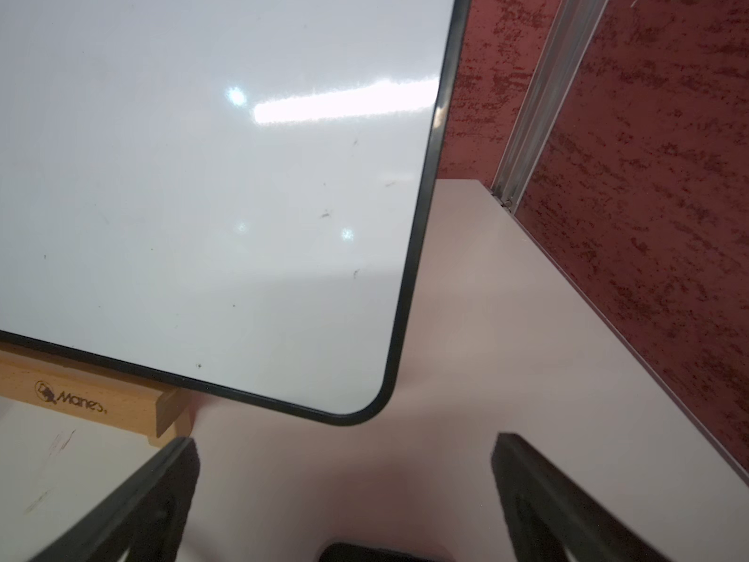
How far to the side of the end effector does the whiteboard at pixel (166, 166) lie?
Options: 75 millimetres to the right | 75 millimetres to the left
75 millimetres to the left

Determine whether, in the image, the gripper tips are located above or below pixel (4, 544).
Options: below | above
above

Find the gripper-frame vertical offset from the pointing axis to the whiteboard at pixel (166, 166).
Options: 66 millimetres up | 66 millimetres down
66 millimetres up

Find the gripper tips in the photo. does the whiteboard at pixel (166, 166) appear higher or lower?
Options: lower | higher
higher

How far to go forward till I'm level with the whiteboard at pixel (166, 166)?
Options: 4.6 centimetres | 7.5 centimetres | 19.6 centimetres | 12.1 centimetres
7.5 centimetres

